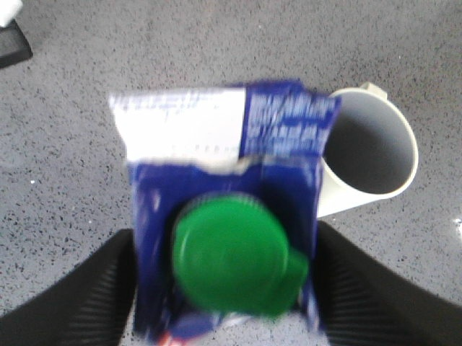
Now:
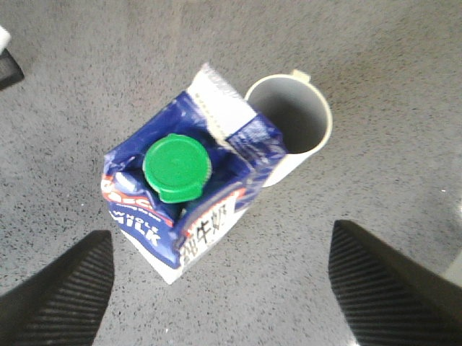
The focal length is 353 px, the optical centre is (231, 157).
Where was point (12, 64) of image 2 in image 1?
[19, 38]
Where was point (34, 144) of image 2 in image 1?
[36, 140]
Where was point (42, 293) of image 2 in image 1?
on the gripper
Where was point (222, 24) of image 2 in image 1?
[270, 17]
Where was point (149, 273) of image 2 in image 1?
hidden
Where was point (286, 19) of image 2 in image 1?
[342, 19]
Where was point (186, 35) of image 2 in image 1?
[228, 25]
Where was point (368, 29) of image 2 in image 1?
[432, 41]
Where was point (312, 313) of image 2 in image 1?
out of view
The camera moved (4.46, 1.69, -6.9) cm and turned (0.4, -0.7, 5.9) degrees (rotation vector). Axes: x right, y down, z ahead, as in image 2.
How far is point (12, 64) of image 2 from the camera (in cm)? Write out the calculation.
In image 1: (19, 38)
Lens distortion: small
With the camera's turn undone = (19, 38) rotated by (-0.4, 0.7, -5.9) degrees = (14, 64)
Shift in x = 14 - 12 = 2 px, too small to triangulate
Depth by eye ≈ 37.1 cm
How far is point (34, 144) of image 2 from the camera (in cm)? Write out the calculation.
In image 1: (36, 140)
Lens distortion: small
With the camera's turn undone = (36, 140) rotated by (-0.4, 0.7, -5.9) degrees = (41, 162)
Shift in y = 162 - 144 = 18 px
Pixels from centre = 162 - 157 = 5 px
Depth = (focal length * move down - pixels from centre * move ahead) / shift = (353 * 1.69 - 5 * (-6.9)) / 18 = (596.57 - (-34.5)) / 18 = 631.07 / 18 = 35.1 cm
